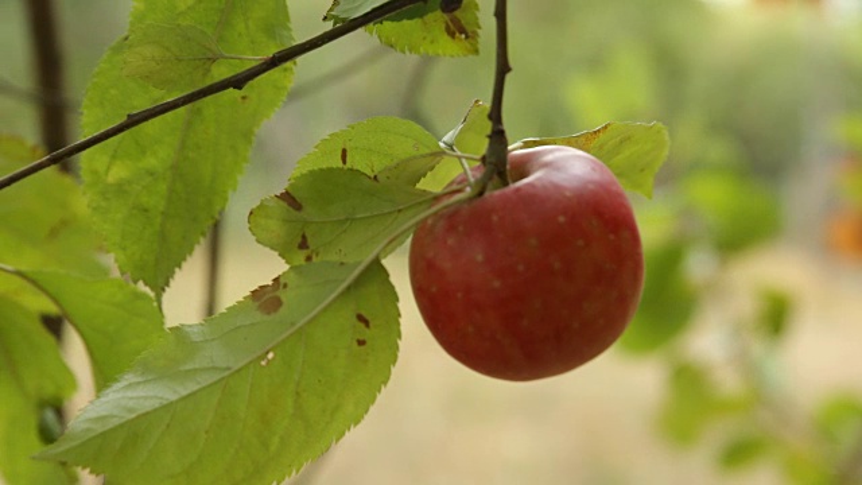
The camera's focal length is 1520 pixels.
Operator: From this photo, how wide is the green leaf at column 336, row 216, in inches?
Robot: 1.1 inches
Operator: More than 1 inch wide: is that true of the red apple?
Robot: yes
Operator: camera to the red apple distance pls
Give it in inches.
Robot: 16.9 inches
Operator: how long the green leaf at column 336, row 216 in real life
Give it in inches.
Robot: 2.1 inches
Operator: Measure the straight-line distance from the yellowing leaf at column 620, row 150 to the red apple at column 531, row 268. Give it in inches.
Robot: 3.4 inches
Operator: Range to the yellowing leaf at column 620, row 150, in inches?
Robot: 19.7 inches
